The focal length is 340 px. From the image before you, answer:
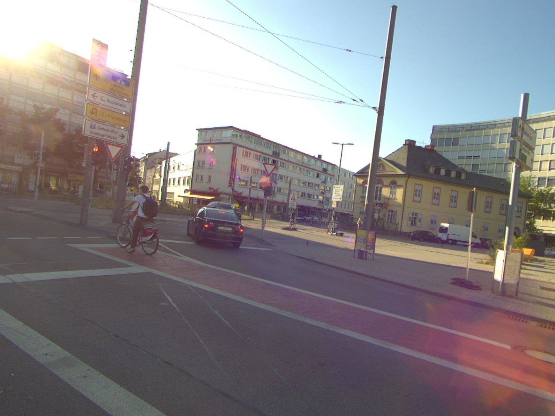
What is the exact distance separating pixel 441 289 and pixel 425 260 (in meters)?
8.29

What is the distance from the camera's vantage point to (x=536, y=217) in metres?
58.7

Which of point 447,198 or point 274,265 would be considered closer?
point 274,265

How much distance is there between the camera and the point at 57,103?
50.1m

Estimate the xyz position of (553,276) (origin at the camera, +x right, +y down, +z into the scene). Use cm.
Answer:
(1345, 323, 1609)

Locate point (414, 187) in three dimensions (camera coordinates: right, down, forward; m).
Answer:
(20.45, -2.91, 50.45)

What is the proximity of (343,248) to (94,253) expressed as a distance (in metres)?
14.6

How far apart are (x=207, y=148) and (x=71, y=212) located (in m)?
51.5

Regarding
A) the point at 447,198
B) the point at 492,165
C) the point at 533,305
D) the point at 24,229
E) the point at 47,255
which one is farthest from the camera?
the point at 492,165

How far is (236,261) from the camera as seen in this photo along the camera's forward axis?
410 inches

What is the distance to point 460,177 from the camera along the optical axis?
2135 inches

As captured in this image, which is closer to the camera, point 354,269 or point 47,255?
point 47,255

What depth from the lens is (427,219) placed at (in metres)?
51.3

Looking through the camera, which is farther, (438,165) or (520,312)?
(438,165)

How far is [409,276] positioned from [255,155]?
62.3 m

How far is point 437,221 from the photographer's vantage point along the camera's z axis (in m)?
51.9

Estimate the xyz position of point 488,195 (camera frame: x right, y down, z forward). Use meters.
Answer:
(34.41, -1.93, 54.64)

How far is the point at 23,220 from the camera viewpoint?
13.2 meters

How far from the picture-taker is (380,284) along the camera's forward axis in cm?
975

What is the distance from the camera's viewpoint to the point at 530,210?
59366 mm

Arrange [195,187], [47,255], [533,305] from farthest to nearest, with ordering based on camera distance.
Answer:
[195,187] > [533,305] > [47,255]

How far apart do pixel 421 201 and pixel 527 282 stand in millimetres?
39883

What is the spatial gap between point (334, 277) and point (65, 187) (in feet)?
177
